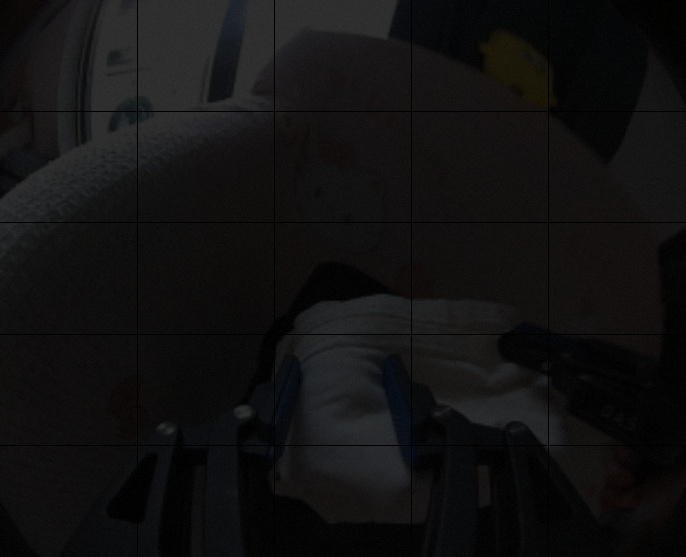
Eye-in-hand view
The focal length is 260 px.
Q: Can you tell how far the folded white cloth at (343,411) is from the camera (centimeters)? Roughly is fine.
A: 10 cm
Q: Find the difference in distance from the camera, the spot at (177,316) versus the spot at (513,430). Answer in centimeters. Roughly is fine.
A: 9 cm
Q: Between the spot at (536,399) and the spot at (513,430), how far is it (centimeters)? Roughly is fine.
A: 9 cm
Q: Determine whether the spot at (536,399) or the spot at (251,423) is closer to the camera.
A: the spot at (251,423)
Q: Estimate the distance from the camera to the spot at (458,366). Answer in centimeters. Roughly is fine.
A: 13 cm
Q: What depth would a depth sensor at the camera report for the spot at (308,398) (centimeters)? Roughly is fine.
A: 11 cm
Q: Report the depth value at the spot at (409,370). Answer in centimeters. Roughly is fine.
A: 13 cm
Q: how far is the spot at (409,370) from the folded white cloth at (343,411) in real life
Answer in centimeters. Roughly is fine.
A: 4 cm
